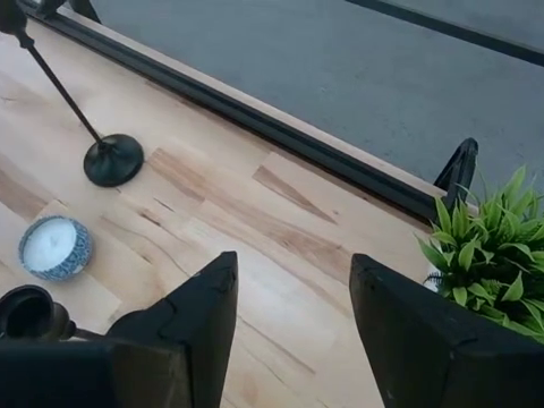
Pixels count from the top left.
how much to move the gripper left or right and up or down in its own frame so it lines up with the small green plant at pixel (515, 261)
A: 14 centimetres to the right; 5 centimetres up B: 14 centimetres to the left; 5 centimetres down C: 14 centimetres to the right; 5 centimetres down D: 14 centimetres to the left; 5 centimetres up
C: 14 centimetres to the right; 5 centimetres down
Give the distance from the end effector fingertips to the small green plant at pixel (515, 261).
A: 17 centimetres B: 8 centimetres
A: 17 centimetres
